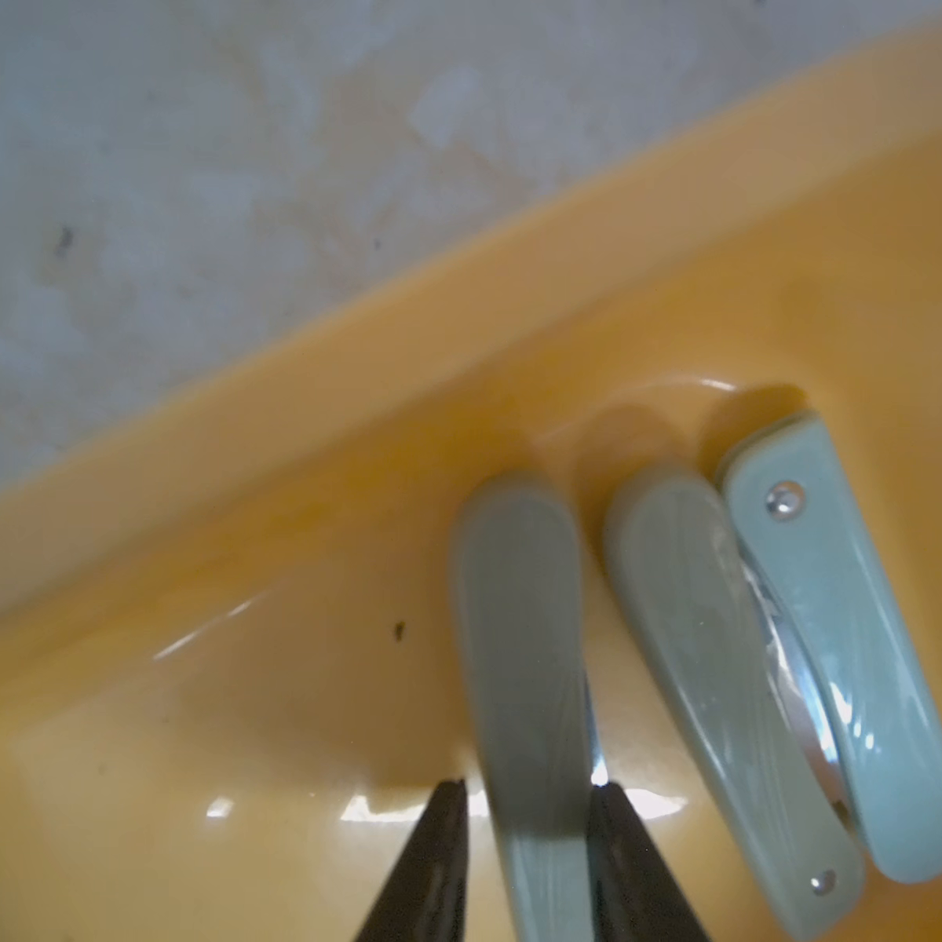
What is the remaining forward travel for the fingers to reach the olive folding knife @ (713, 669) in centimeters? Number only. 0.9
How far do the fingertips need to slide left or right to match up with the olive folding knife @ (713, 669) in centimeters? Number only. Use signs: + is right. +3.7
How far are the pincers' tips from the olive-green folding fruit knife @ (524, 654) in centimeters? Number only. 3.1
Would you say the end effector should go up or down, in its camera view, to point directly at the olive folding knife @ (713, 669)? up
